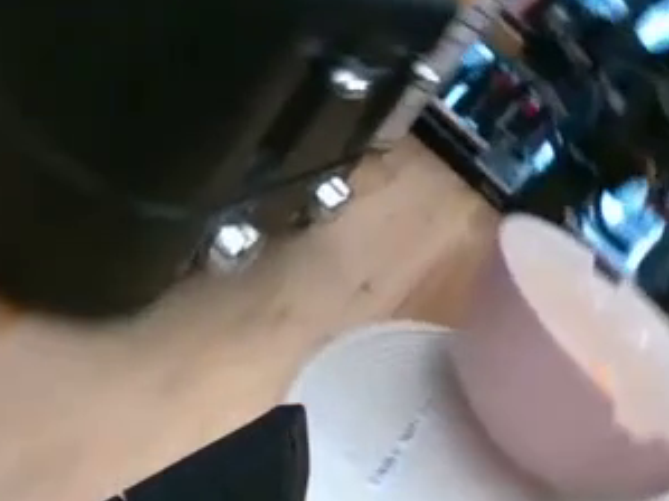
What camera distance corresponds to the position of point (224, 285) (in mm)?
374

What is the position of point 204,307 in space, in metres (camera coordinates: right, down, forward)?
(-0.059, 0.027, 0.351)

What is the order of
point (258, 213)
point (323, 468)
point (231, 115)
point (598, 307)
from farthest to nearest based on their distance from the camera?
1. point (598, 307)
2. point (258, 213)
3. point (323, 468)
4. point (231, 115)

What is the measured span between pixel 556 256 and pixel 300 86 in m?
0.242

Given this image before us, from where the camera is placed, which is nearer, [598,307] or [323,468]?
[323,468]

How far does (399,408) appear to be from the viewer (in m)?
0.376

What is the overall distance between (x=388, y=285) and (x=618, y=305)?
0.511ft

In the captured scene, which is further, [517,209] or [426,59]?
[517,209]

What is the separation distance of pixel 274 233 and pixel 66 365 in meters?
0.179

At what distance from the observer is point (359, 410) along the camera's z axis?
1.169 feet

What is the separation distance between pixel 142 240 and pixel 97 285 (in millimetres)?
25

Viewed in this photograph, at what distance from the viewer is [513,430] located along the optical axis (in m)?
0.354

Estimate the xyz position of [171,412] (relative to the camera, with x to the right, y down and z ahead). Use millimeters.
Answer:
(-62, 64, 291)

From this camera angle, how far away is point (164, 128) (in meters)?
0.254

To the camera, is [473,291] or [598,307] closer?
[473,291]

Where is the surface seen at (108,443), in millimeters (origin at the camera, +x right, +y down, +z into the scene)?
(-78, 68, 264)

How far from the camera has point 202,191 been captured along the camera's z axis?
0.915 feet

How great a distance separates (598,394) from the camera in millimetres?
313

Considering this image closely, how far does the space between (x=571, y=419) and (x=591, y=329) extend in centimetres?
15.2

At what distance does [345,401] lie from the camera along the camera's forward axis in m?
0.355

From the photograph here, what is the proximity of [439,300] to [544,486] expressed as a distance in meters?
0.155

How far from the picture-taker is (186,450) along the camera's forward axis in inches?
11.06

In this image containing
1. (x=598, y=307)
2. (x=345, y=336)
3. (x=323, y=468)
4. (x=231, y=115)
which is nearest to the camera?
(x=231, y=115)
